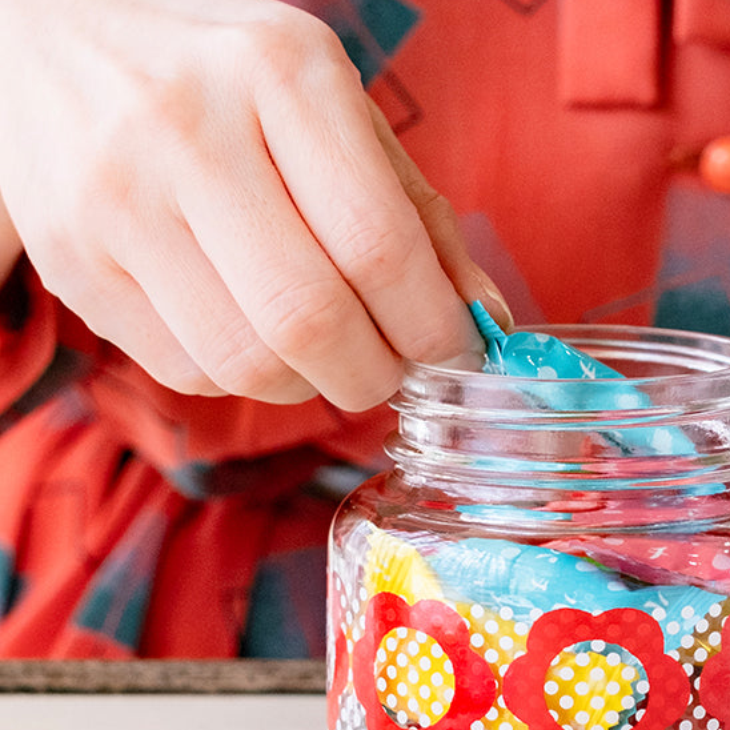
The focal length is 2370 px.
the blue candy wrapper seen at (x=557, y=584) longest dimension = 5.1 cm
